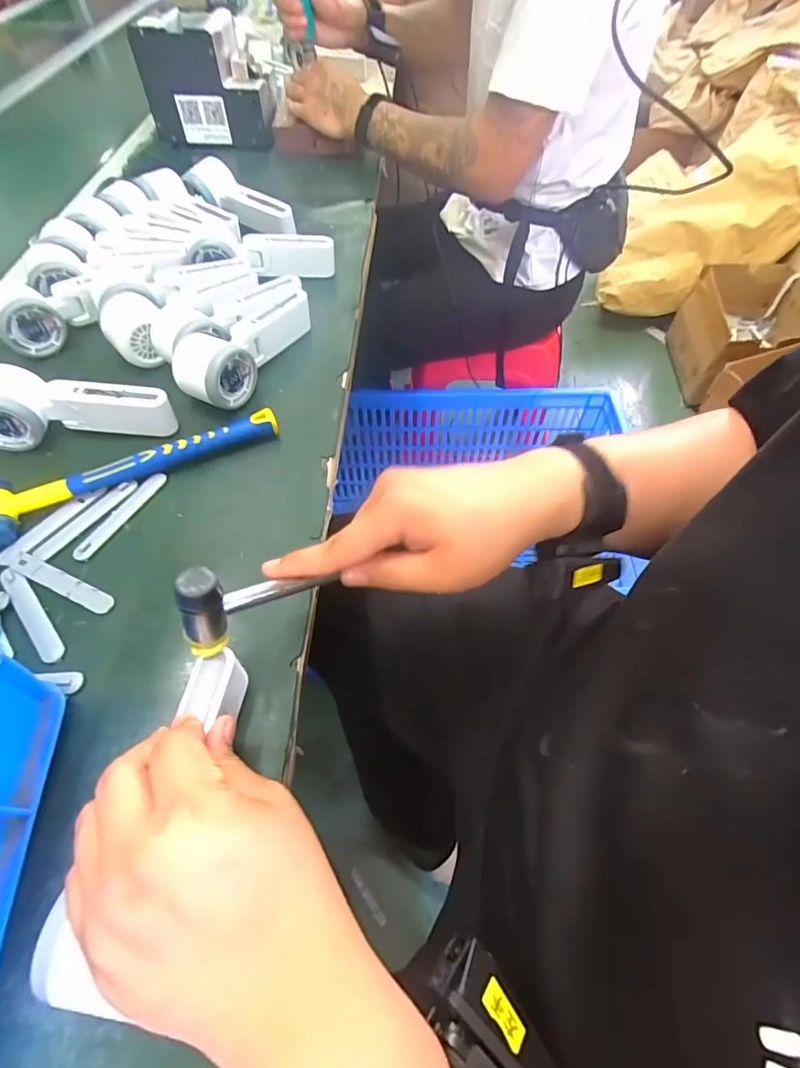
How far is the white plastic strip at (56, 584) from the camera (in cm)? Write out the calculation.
Endpoints: (14, 561), (111, 610)
Real size ≈ 8.2 cm
Apparent size = √((111 - 14)² + (610 - 561)²) = 109 px
Focal length ≈ 490 px
Distance from the camera = focal length × real size / apparent size = 490 × 8.2 / 109 = 36.9 cm
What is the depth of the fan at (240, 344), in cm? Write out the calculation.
Endpoints: (290, 278), (188, 395)
Real size ≈ 15.2 cm
Apparent size = √((290 - 188)² + (395 - 278)²) = 155 px
Distance from the camera = focal length × real size / apparent size = 490 × 15.2 / 155 = 48.1 cm
